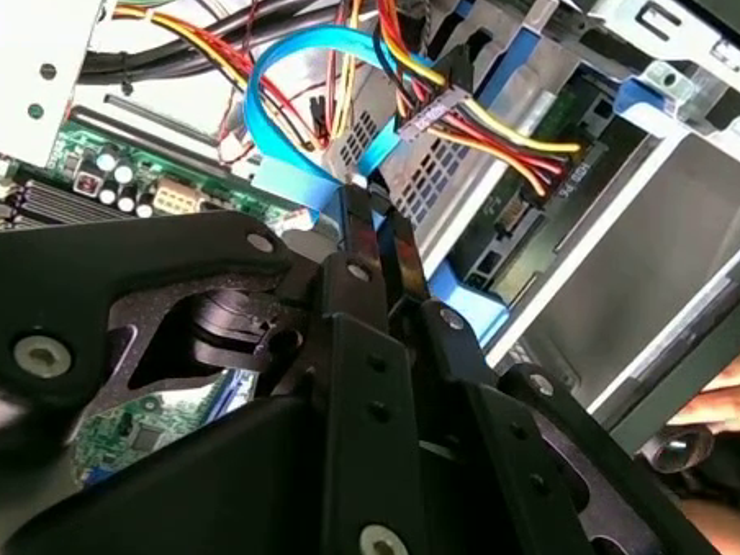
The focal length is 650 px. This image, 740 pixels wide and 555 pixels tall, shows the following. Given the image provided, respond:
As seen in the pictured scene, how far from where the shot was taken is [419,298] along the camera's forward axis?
0.138 metres

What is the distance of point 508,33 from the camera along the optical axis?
0.725ft

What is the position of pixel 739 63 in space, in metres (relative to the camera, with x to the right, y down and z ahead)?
(0.092, -0.054, 0.169)

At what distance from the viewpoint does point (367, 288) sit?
0.123 meters

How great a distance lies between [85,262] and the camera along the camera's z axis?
0.086m

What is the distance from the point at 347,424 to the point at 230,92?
255mm

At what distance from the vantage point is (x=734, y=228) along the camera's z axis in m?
0.226

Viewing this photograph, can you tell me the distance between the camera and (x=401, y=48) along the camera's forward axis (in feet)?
0.528

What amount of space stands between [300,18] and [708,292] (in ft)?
0.546

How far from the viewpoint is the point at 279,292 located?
0.380 feet

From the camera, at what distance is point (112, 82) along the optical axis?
9.46 inches

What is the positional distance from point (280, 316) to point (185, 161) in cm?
22.0

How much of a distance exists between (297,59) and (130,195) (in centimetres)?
10.2

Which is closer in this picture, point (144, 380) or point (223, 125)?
point (144, 380)

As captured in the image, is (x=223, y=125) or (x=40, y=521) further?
(x=223, y=125)

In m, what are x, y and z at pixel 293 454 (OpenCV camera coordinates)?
(-0.010, 0.022, 0.082)

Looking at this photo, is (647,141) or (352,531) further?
(647,141)
